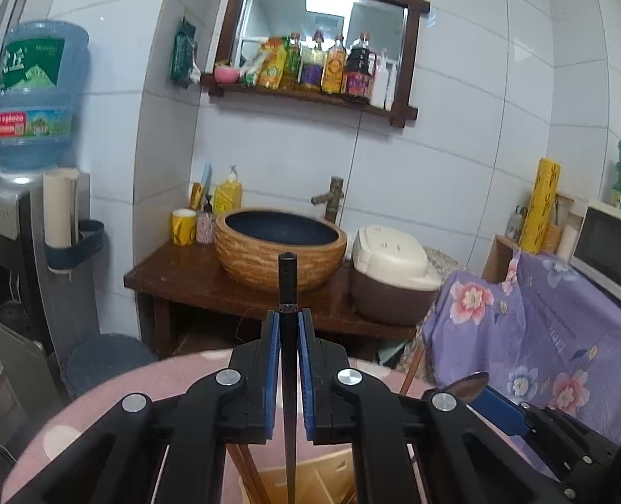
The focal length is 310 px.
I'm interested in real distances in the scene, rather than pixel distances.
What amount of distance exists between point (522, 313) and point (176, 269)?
1116 millimetres

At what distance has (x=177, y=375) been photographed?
453 millimetres

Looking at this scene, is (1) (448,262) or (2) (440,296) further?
(1) (448,262)

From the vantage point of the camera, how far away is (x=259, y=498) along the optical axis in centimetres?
18.5

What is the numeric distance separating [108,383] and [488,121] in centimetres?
141.8

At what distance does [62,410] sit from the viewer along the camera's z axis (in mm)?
293

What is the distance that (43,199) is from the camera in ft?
1.589

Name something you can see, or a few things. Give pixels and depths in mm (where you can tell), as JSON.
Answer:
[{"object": "black chopstick", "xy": [288, 384], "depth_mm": 119}, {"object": "water dispenser", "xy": [25, 231]}, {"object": "spoon", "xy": [466, 388], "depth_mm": 167}]

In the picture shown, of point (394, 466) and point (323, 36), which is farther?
point (323, 36)

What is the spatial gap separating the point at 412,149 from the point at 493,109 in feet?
1.379

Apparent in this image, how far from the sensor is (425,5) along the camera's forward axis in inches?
31.46

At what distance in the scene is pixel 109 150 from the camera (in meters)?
0.654

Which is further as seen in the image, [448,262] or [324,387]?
[448,262]

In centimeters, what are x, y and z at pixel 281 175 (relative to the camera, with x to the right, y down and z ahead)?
(-10.5, -27.7, 108.1)

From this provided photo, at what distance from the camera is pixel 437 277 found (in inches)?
28.78

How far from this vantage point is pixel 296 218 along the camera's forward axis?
40.23 inches

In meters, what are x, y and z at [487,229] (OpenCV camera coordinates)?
(0.766, -0.090, 1.153)

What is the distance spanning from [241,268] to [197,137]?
59.3cm
